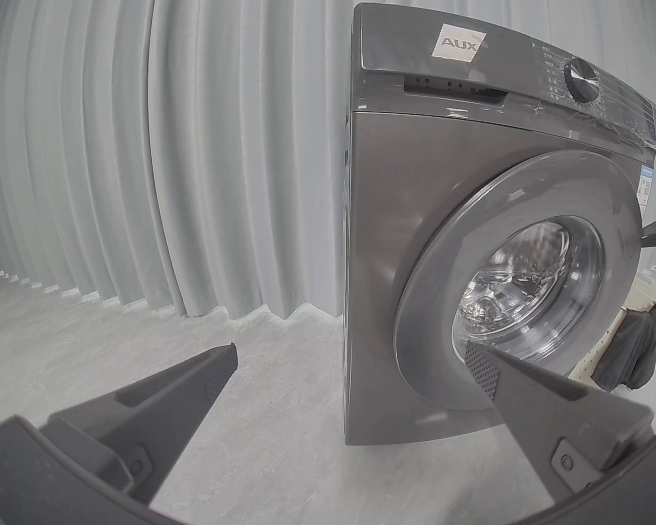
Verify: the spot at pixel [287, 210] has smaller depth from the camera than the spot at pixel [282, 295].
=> yes
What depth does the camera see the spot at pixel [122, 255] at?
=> 925 millimetres
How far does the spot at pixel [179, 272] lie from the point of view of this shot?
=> 895 millimetres
